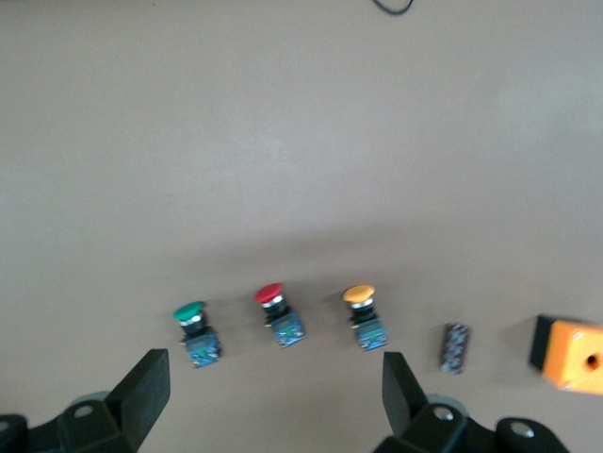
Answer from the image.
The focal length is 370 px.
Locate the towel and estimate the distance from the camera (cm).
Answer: The camera can't see the towel from here.
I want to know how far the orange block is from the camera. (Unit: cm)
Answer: The depth of the orange block is 45.3 centimeters.
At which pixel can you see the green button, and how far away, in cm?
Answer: (193, 330), 46.6 centimeters
